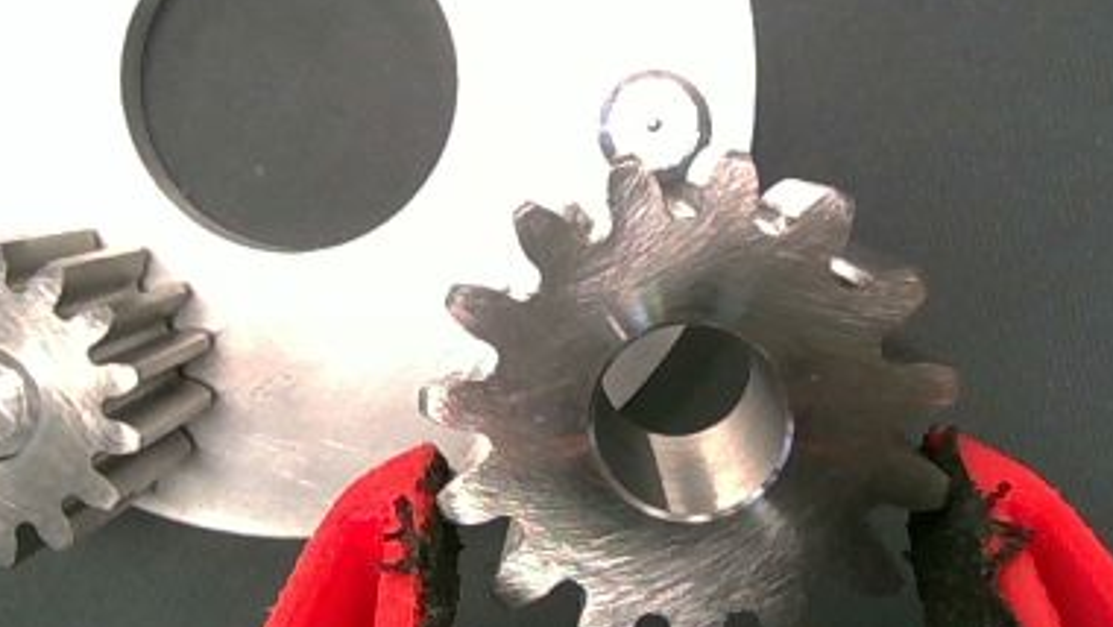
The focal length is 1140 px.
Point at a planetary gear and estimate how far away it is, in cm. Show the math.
Location: (698, 522)
Edge pixels: (629, 163), (741, 612)
Apparent size = sqrt((741 - 629)**2 + (612 - 163)**2) = 463 px
True size ~ 3.5 cm
Depth = focal length * true size / apparent size = 1140 * 3.5 / 463 = 8.6 cm
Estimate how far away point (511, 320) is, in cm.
8.4
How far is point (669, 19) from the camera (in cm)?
16.1
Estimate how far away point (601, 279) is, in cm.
8.4
